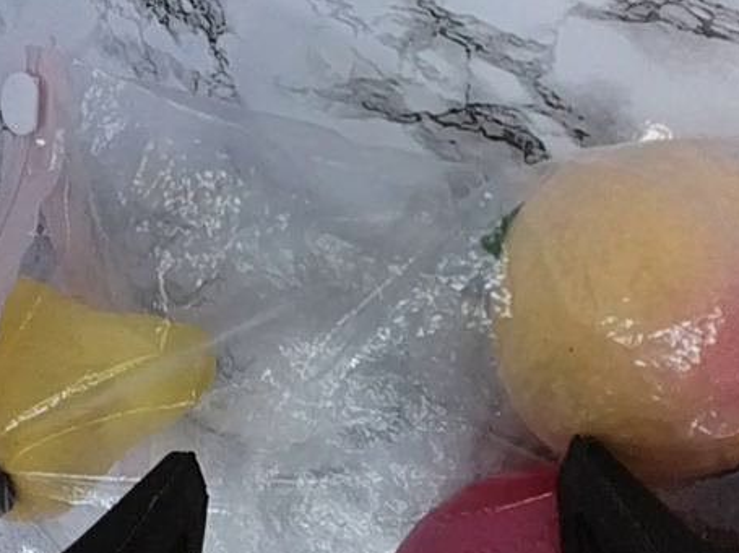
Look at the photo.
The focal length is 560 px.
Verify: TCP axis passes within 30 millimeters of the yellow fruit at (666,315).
no

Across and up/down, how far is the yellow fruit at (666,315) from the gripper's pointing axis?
right 49 millimeters; up 30 millimeters

